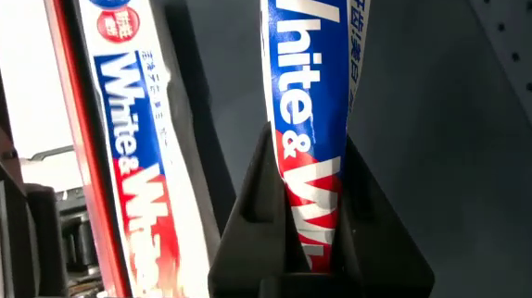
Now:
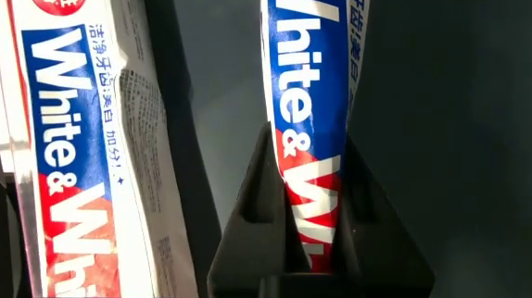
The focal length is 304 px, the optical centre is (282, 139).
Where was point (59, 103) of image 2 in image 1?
[122, 108]
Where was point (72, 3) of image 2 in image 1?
[128, 34]
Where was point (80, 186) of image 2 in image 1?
[141, 167]
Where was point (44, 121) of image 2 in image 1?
[113, 122]
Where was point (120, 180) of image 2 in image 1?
[171, 162]
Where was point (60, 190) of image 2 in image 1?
[128, 170]
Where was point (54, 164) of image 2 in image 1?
[122, 151]
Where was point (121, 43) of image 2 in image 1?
[166, 61]
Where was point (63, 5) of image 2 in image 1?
[121, 36]
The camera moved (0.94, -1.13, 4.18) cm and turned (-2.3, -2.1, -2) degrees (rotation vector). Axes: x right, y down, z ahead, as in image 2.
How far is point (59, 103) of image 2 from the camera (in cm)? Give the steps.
Same point in image 1: (122, 108)
Lens distortion: small
Without the rotation = (122, 108) rotated by (2.3, 2.1, 2) degrees = (137, 91)
Shift in x = 137 - 59 = 78 px
Pixels from centre = 137 - 282 = -145 px
Depth = (focal length * move right - pixels from centre * move ahead) / shift = (304 * 0.94 - (-145) * 4.18) / 78 = (285.76 - (-606.1)) / 78 = 891.86 / 78 = 11.4 cm
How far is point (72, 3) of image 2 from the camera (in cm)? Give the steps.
Same point in image 1: (128, 34)
Lens distortion: small
Without the rotation = (128, 34) rotated by (2.3, 2.1, 2) degrees = (143, 17)
Shift in x = 143 - 72 = 71 px
Pixels from centre = 143 - 282 = -139 px
Depth = (focal length * move right - pixels from centre * move ahead) / shift = (304 * 0.94 - (-139) * 4.18) / 71 = (285.76 - (-581.02)) / 71 = 866.78 / 71 = 12.2 cm
